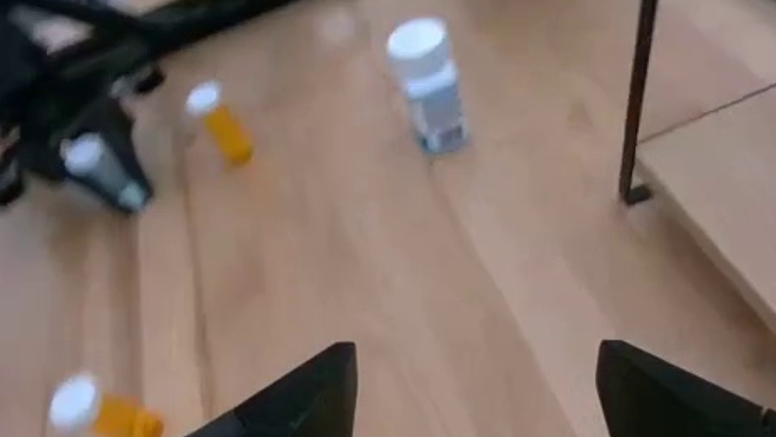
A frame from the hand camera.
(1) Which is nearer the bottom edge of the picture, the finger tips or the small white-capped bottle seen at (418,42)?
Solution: the finger tips
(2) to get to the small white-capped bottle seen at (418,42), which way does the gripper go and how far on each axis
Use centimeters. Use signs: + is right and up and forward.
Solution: -1.5, 7.1, 28.1
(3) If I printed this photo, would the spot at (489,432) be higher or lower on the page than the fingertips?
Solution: lower
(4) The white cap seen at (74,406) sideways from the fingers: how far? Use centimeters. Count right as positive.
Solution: -19.2
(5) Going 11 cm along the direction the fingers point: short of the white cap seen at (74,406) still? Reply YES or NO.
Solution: YES
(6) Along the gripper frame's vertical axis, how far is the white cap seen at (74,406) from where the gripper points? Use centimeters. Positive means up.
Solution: -10.8
